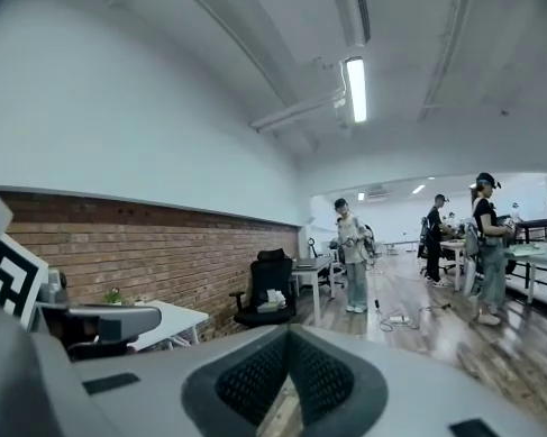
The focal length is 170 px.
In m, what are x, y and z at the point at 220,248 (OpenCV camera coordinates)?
(-0.541, 0.301, 1.676)

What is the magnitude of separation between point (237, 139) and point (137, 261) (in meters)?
1.675

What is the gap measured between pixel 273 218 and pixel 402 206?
4.111 metres

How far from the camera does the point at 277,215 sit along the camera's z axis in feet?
8.732

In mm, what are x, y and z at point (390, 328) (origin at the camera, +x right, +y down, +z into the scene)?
(1267, 1180, 1354)

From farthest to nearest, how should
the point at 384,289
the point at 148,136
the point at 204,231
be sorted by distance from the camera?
the point at 384,289
the point at 204,231
the point at 148,136

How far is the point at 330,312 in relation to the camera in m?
2.083

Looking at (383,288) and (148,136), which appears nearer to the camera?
(148,136)

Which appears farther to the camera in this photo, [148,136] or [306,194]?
[306,194]

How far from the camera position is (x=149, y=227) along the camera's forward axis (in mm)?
1096

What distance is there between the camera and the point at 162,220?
3.911ft

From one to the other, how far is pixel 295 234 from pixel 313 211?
0.673 metres

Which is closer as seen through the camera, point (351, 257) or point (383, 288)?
point (351, 257)

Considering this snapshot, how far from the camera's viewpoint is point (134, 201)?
3.127 feet

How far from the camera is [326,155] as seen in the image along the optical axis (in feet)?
11.623

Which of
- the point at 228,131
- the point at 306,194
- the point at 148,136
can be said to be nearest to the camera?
the point at 148,136

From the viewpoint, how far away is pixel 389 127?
2904mm

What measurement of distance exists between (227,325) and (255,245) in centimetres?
104.6

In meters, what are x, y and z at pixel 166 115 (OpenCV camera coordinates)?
(-0.867, -0.851, 1.182)

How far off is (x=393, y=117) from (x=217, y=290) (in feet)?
13.792

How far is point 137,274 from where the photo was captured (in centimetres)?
94.3

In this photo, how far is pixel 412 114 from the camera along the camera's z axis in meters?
2.492

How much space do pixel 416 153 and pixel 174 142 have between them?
389.0cm
